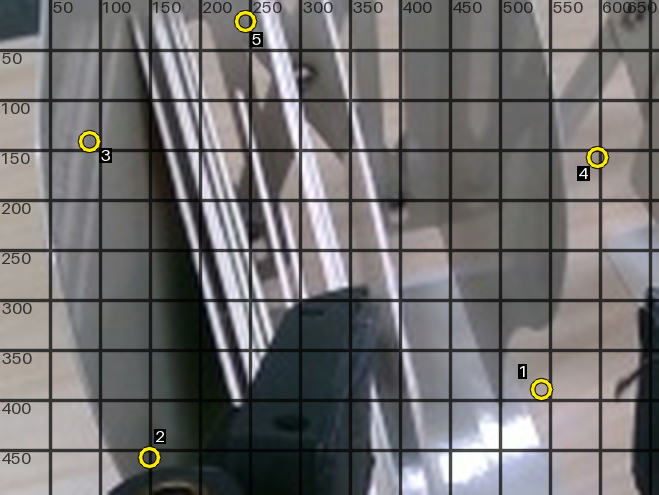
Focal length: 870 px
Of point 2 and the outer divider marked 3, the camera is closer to point 2.
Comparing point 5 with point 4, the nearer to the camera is point 5.
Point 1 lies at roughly 280 mm from the camera.
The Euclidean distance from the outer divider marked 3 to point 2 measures 52 mm.
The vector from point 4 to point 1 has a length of 116 mm.
